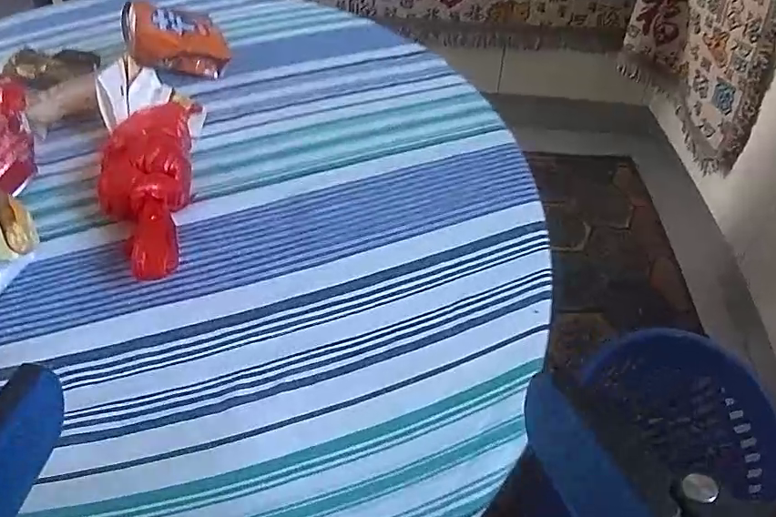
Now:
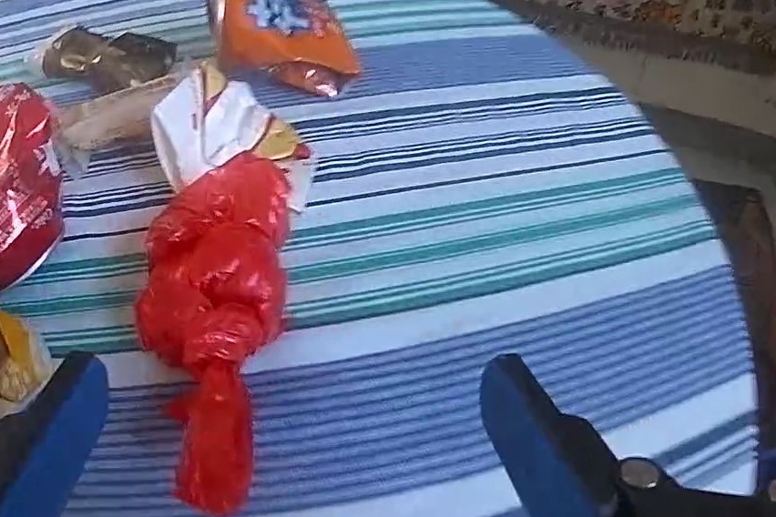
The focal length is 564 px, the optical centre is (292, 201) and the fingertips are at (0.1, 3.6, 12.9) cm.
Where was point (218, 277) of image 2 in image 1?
[148, 159]
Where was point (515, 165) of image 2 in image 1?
[349, 101]
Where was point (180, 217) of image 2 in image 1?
[120, 136]
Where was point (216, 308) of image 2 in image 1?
[148, 175]
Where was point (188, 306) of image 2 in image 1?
[130, 177]
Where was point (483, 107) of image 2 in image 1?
[324, 72]
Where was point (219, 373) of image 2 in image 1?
[153, 206]
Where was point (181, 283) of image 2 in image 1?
[124, 166]
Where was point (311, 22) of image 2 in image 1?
[196, 26]
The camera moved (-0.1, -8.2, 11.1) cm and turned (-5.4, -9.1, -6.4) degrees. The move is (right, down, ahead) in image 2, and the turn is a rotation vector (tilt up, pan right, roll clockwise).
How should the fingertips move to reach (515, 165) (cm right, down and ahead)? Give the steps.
Same point in image 1: (349, 101)
Lens distortion: small
Corrected for the turn = (349, 101) rotated by (5.4, 9.1, 6.4) degrees = (459, 54)
Shift in y = 54 − 165 = -111 px
Pixels from centre = 54 − 201 = -147 px
Depth = (focal length × move down − pixels from centre × move ahead) ÷ shift = (564 × (-8.2) − (-147) × 11.1) ÷ (-111) = (-4624.8 − (-1631.7)) ÷ (-111) = -2993.1 ÷ (-111) = 27.0 cm
Right of the camera ≈ 11.3 cm
Down from the camera ≈ -1.9 cm
Offset = (right, down, depth) − fingertips = (11.3, -1.9, 27.0) − (0.1, 3.6, 12.9) = (11.2, -5.5, 14.1) cm
Would the fingertips close on that exact spot? no
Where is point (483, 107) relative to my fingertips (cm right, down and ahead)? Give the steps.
Same point in image 1: (324, 72)
Lens distortion: small
Corrected for the turn = (324, 72) rotated by (5.4, 9.1, 6.4) degrees = (436, 21)
Shift in y = 21 − 107 = -86 px
Pixels from centre = 21 − 201 = -180 px
Depth = (focal length × move down − pixels from centre × move ahead) ÷ shift = (564 × (-8.2) − (-180) × 11.1) ÷ (-86) = (-4624.8 − (-1998)) ÷ (-86) = -2626.8 ÷ (-86) = 30.5 cm
Right of the camera ≈ 10.8 cm
Down from the camera ≈ -5.4 cm
Offset = (right, down, depth) − fingertips = (10.8, -5.4, 30.5) − (0.1, 3.6, 12.9) = (10.7, -9.0, 17.6) cm
Would the fingertips close on that exact spot? no
